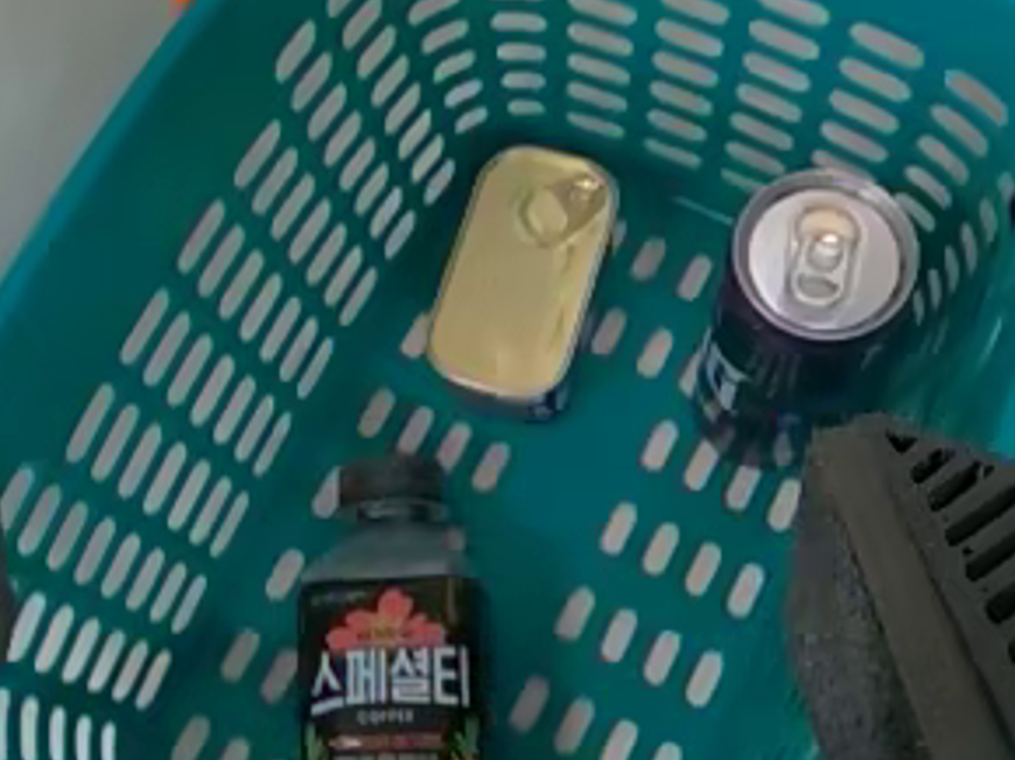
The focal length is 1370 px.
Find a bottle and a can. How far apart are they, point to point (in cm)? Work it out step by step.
Bottle: pixel (393, 600), depth ≈ 46.5 cm
Can: pixel (820, 274), depth ≈ 40.5 cm
Difference in the image plane ≈ 17.0 cm
Depth difference = 46.5 - 40.5 = 6.0 cm
Straight-line distance = √(difference in the image plane² + depth difference²) = √(17.0² + 6.0²) = 18.0 cm
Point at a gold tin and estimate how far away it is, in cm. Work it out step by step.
Location: (509, 320)
Edge pixels: (483, 402), (560, 150)
Apparent span = √((560 - 483)² + (402 - 150)²) = 264 px
Actual span ≈ 10.6 cm
Depth = focal length · actual span / apparent span = 1370 · 10.6 / 264 = 55.0 cm
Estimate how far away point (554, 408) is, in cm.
53.6
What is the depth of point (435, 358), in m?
0.52
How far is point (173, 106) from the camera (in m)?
0.40
